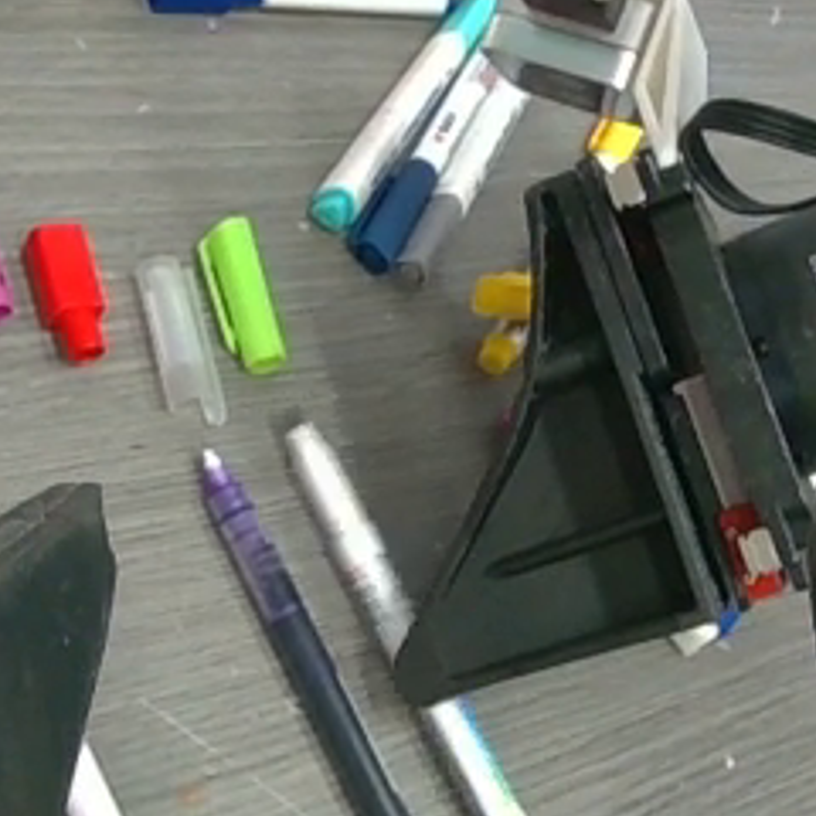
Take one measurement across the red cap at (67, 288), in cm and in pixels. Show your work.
Actual size ≈ 3.5 cm
Endpoints: (49, 226), (89, 360)
Apparent size = √((89 − 49)² + (360 − 226)²) = 140 px
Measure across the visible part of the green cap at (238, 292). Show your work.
Actual size ≈ 4.2 cm
Endpoints: (221, 224), (260, 376)
Apparent size = √((260 − 221)² + (376 − 224)²) = 157 px
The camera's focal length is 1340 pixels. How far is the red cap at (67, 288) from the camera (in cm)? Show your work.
Distance = focal length × actual size ÷ apparent size = 1340 × 3.5 ÷ 140 = 33.5 cm
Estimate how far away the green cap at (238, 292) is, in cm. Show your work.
Distance = focal length × actual size ÷ apparent size = 1340 × 4.2 ÷ 157 = 35.8 cm
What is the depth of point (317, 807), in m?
0.300
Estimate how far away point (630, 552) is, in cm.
28.9
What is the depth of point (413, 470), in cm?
35.5
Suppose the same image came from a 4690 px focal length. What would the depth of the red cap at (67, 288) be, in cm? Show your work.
Distance = focal length × actual size ÷ apparent size = 4690 × 3.5 ÷ 140 = 117.2 cm
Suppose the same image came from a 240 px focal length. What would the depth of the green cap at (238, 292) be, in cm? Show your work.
Distance = focal length × actual size ÷ apparent size = 240 × 4.2 ÷ 157 = 6.4 cm
